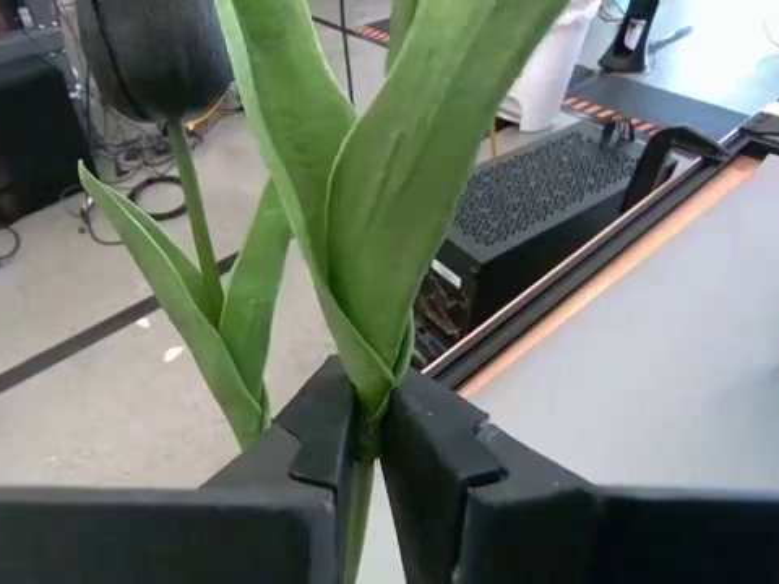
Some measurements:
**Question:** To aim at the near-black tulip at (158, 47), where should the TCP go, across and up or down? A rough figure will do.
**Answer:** left: 5 centimeters and up: 7 centimeters

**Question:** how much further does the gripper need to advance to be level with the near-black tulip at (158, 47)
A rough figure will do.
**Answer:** 4 centimeters

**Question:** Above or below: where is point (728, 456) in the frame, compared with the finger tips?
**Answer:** below

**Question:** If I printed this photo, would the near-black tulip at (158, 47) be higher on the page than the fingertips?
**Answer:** yes

